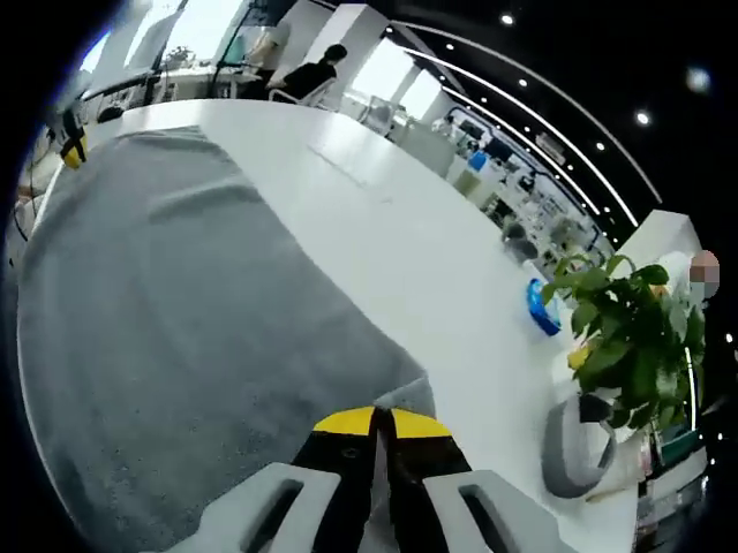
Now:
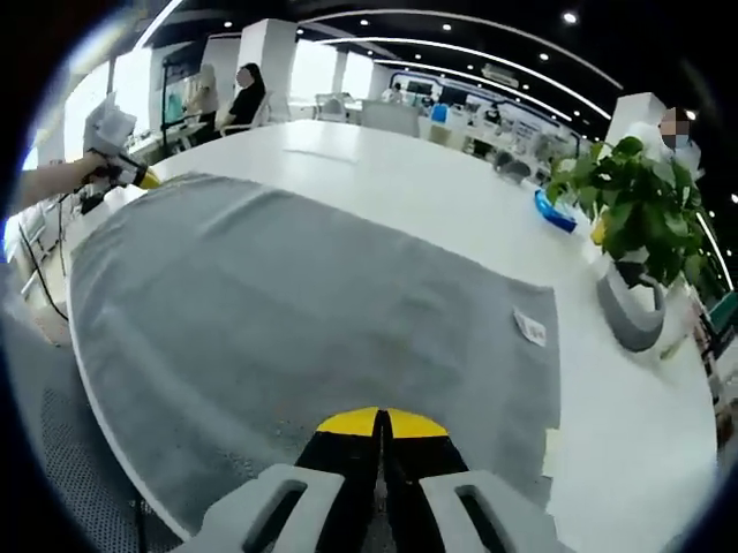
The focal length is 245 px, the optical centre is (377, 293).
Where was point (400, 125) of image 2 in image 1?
[435, 158]
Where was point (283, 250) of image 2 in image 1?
[207, 266]
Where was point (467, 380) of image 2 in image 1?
hidden
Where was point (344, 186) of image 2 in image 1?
[322, 206]
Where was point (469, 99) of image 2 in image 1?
[512, 159]
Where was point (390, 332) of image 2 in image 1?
[261, 415]
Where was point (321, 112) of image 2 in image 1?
[369, 114]
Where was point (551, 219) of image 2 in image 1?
[536, 317]
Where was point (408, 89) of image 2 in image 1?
[461, 126]
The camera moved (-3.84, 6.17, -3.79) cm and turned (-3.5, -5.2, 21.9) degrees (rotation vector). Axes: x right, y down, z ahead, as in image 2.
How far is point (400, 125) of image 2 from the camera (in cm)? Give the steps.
In image 1: (435, 158)
Lens distortion: too large to triangulate
Depth ≈ 137.2 cm
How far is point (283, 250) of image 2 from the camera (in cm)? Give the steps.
In image 1: (207, 266)
Lens distortion: too large to triangulate
Depth ≈ 22.4 cm
